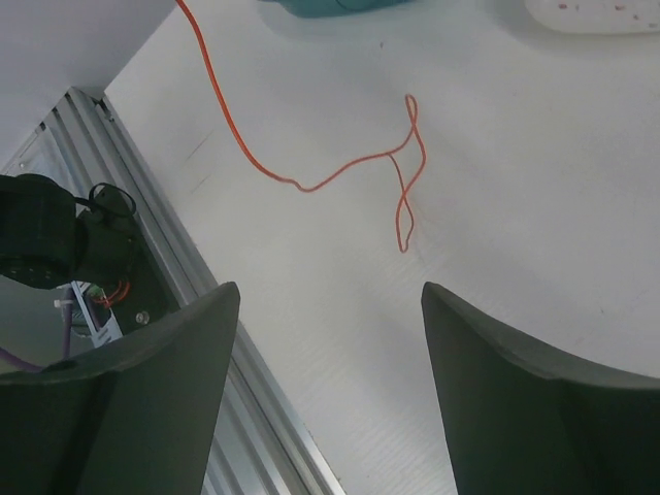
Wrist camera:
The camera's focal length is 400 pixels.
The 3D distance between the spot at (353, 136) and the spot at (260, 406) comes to two hundred fifty-six millimetres.
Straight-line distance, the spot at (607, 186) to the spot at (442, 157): one hundred nineteen millimetres.
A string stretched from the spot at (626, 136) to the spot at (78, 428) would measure three hundred fifty millimetres.
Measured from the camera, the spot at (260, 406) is three hundred fifty millimetres away.
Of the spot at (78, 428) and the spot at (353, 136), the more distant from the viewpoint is the spot at (353, 136).
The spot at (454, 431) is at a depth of one hundred thirteen millimetres.
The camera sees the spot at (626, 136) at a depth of two hundred eighty-two millimetres.
